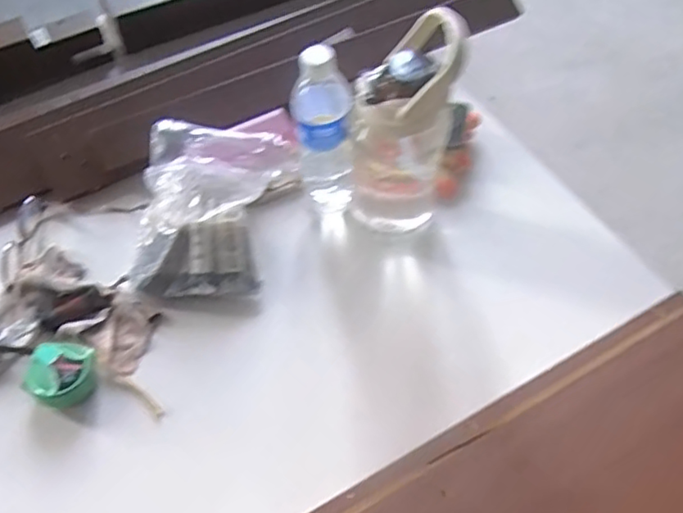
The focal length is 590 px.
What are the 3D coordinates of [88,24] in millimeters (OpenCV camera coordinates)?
(-389, -356, 914)

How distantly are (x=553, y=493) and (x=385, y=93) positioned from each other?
16.57 inches

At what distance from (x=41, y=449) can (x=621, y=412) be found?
23.51 inches

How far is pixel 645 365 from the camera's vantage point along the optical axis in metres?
0.632

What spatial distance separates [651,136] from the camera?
2.073 meters

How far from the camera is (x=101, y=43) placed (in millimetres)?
938

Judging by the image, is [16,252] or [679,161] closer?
[16,252]

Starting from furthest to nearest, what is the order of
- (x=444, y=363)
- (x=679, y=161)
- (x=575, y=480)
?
(x=679, y=161)
(x=444, y=363)
(x=575, y=480)

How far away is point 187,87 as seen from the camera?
84.9 cm

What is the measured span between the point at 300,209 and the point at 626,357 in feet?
1.396

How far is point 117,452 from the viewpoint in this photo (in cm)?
61.3

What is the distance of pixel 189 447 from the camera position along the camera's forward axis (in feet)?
2.031

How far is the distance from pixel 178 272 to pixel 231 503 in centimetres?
25.6

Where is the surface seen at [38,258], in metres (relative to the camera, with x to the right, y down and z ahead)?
(-0.373, 0.003, 0.732)

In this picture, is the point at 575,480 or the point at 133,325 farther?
the point at 133,325

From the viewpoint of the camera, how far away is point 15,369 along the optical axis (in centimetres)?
66.3

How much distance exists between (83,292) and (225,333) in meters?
0.175

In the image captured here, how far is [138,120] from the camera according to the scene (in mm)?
798

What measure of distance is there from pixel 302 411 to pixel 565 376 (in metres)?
0.282

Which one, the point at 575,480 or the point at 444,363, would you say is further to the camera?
the point at 444,363

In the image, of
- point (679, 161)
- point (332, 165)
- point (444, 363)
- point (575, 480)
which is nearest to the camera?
point (575, 480)

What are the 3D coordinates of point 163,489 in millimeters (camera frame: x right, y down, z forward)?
(-178, 233, 594)

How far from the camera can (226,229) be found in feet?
2.268
